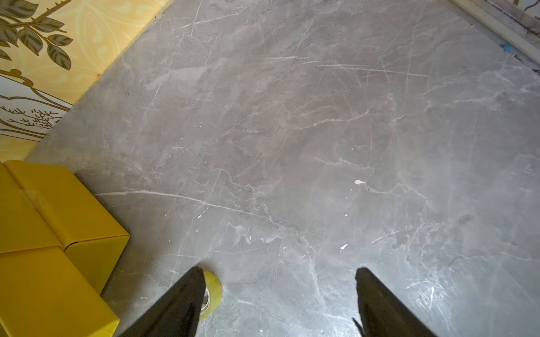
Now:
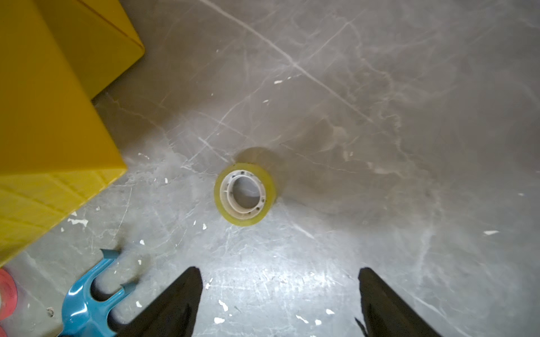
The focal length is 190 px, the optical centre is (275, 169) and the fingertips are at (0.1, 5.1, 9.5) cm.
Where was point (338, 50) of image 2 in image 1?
[221, 185]
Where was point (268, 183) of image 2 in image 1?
[212, 280]
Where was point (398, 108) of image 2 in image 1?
[262, 200]
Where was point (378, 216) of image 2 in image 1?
[280, 269]
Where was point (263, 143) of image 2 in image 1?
[203, 256]
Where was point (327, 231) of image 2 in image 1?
[257, 294]
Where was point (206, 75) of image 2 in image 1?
[163, 231]
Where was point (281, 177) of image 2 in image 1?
[220, 272]
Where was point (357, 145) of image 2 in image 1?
[251, 231]
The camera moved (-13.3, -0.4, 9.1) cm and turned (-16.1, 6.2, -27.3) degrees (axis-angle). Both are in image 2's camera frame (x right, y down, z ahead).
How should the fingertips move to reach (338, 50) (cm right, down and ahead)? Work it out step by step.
Match in image 1: (221, 185)
Lens distortion: small
With the camera's turn undone = (221, 185) rotated by (16.1, -6.2, 27.3) degrees = (208, 99)
Parallax in x = 208 − 338 = -130 px
Pixels from centre = 208 − 275 = -67 px
Depth = (focal length × move right − pixels from centre × move ahead) / parallax = (190 × (-13.3) − (-67) × 9.1) / (-130) = (-2527 − (-609.7)) / (-130) = -1917.3 / (-130) = 14.7 cm
Right of the camera ≈ 4.9 cm
Down from the camera ≈ -8.6 cm
From the fingertips = (right, down, depth) − fingertips = (4.9, -8.6, 14.7) − (0.1, 5.1, 9.5) = (4.8, -13.7, 5.2) cm
Between the fingers? no
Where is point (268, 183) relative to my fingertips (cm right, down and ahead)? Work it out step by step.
Match in image 1: (212, 280)
Lens distortion: small
With the camera's turn undone = (212, 280) rotated by (16.1, -6.2, 27.3) degrees = (165, 180)
Parallax in x = 165 − 268 = -103 px
Pixels from centre = 165 − 275 = -110 px
Depth = (focal length × move right − pixels from centre × move ahead) / parallax = (190 × (-13.3) − (-110) × 9.1) / (-103) = (-2527 − (-1001)) / (-103) = -1526 / (-103) = 14.8 cm
Right of the camera = (x − centre x) × depth / focal length = (268 − 275) × 14.8 / 190 = -0.5 cm
Down from the camera = (y − centre y) × depth / focal length = (183 − 169) × 14.8 / 190 = 1.1 cm
From the fingertips = (right, down, depth) − fingertips = (-0.5, 1.1, 14.8) − (0.1, 5.1, 9.5) = (-0.6, -4.0, 5.3) cm
Between the fingers? no
